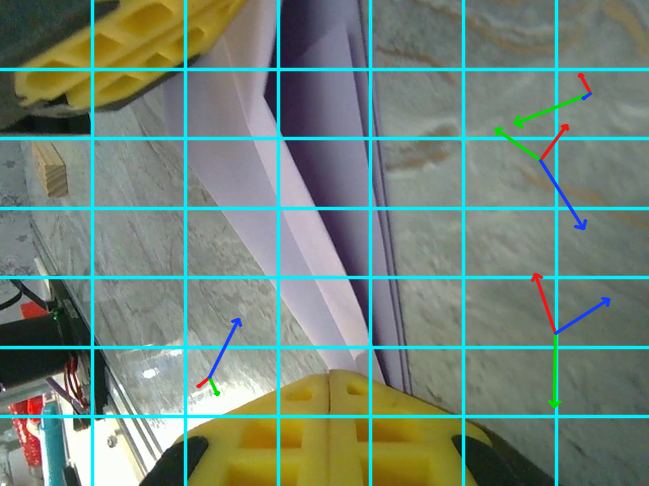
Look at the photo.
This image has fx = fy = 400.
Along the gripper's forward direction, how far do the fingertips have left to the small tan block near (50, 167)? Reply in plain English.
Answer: About 9.6 inches, forward only.
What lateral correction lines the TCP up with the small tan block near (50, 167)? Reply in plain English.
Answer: 8.8 inches to the left, more or less.
